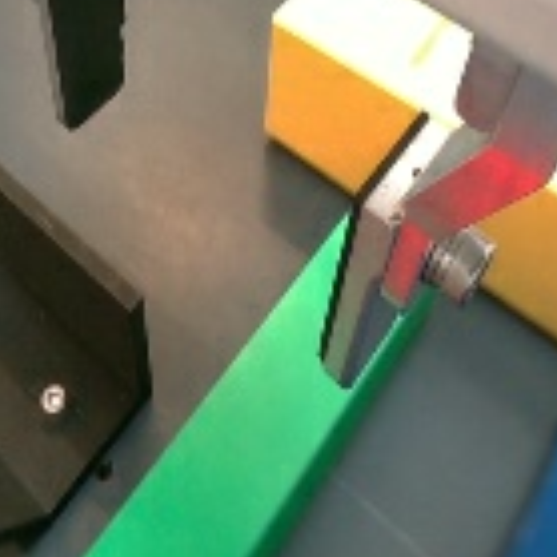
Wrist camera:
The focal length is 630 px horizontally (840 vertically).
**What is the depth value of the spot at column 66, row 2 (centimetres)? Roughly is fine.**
15 cm.

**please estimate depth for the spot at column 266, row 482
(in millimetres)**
Estimated at 198 mm.

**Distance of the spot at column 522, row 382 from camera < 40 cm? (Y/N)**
Y

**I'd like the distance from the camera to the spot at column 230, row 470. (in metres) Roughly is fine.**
The depth is 0.20 m.

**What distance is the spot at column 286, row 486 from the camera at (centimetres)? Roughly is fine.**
Estimated at 20 cm.

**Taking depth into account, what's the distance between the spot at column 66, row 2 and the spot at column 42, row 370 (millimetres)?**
I get 128 mm.

